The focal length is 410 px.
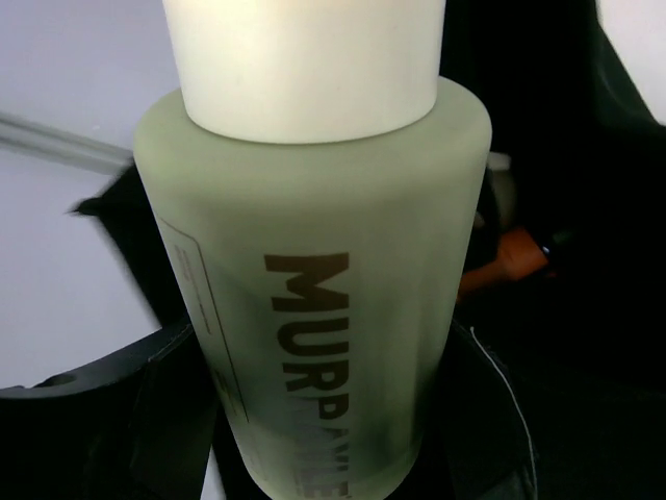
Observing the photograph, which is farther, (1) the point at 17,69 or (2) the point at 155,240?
(1) the point at 17,69

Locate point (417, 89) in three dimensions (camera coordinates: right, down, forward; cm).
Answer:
(1.3, -2.6, 6.3)

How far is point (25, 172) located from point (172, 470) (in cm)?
53.3

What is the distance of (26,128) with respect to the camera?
493mm

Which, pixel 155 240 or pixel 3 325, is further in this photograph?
pixel 3 325

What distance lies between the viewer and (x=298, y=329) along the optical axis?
0.072m

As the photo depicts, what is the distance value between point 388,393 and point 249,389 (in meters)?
0.031

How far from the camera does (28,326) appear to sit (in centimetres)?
39.1

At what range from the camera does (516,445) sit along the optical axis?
0.243ft

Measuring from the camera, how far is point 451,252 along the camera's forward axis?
0.243 ft

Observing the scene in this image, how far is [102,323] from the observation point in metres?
0.457

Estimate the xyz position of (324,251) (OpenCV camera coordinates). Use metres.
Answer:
(-0.002, 0.000, 0.062)

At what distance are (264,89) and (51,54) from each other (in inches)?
20.35

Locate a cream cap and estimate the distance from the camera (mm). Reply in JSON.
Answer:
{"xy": [312, 78], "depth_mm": 55}

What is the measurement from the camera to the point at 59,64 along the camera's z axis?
1.467ft

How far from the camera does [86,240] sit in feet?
1.643

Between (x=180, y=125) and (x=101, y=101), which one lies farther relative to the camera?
(x=101, y=101)
